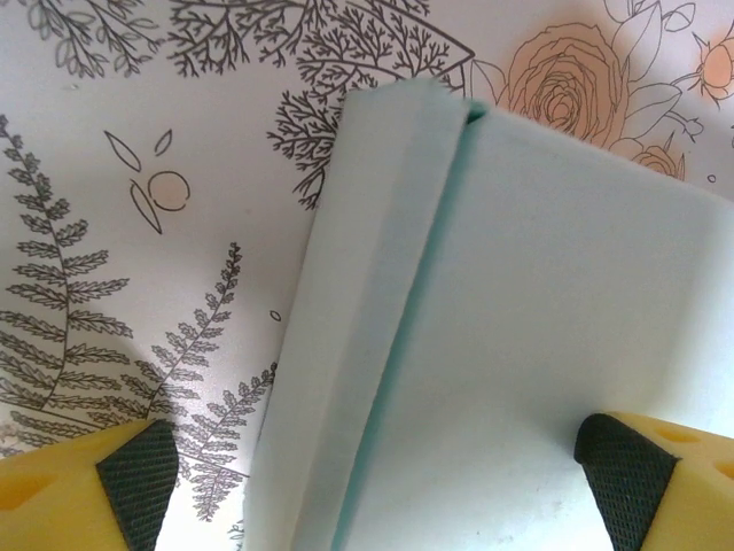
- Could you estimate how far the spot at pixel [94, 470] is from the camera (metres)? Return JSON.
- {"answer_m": 0.070}
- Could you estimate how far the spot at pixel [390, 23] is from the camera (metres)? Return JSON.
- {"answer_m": 0.086}
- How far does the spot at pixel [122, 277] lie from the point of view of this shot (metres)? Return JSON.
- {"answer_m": 0.084}
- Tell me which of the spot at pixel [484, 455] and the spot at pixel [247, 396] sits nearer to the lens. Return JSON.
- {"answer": "spot at pixel [484, 455]"}
